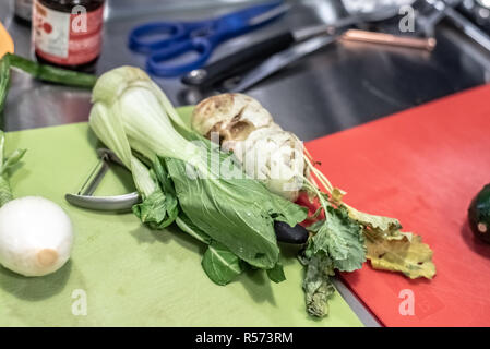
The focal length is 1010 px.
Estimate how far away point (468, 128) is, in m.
0.990
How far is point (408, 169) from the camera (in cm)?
92.5
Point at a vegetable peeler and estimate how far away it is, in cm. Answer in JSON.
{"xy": [134, 199], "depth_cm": 80.2}
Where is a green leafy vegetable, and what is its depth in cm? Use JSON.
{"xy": [170, 178], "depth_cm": 79.2}
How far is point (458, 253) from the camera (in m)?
0.853
